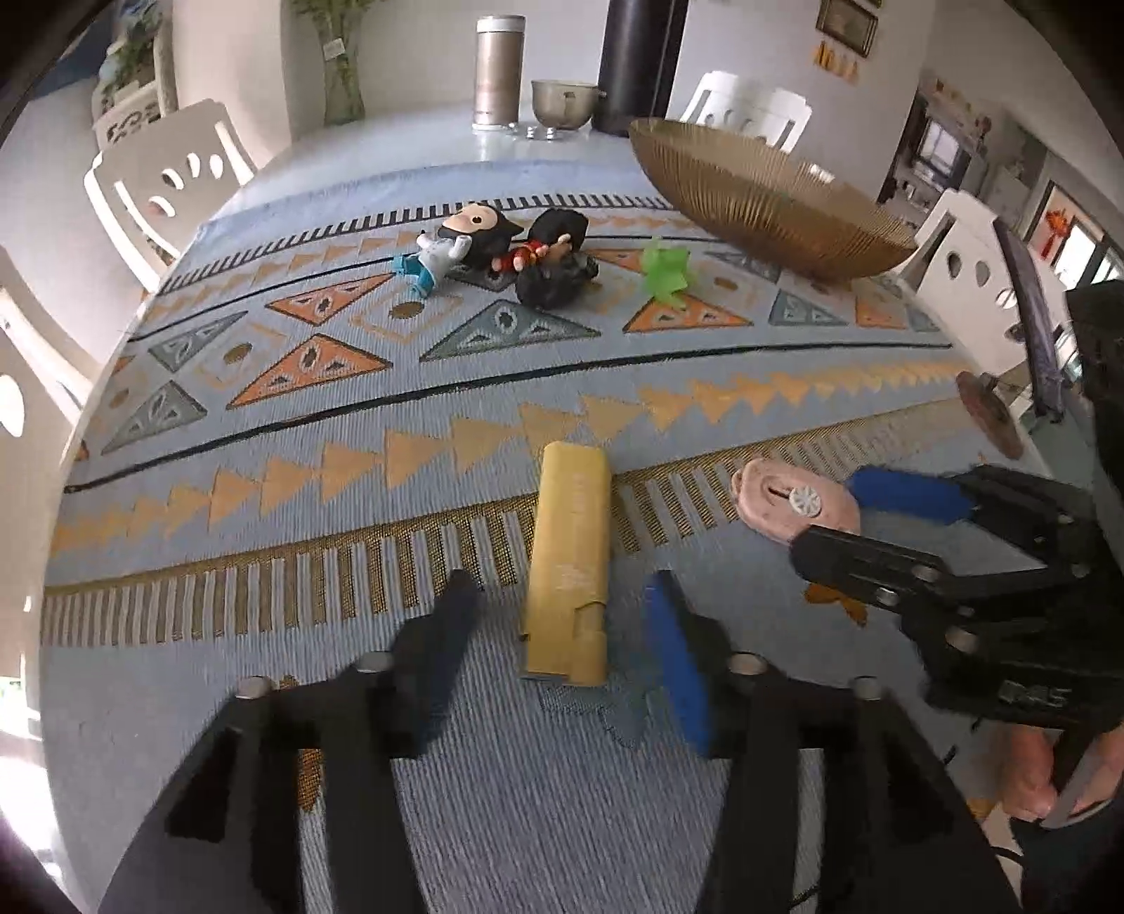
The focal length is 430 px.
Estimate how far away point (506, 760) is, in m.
0.10
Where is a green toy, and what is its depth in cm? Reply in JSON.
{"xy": [664, 275], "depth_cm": 21.6}
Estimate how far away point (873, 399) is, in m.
0.20
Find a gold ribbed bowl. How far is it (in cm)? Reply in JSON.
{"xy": [773, 204], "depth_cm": 19.7}
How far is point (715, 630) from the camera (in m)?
0.09
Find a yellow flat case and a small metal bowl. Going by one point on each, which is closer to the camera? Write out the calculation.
Yellow flat case: at (571, 562), depth: about 12.2 cm
Small metal bowl: at (565, 101), depth: about 45.1 cm
Depths: 12.2 < 45.1
Answer: yellow flat case
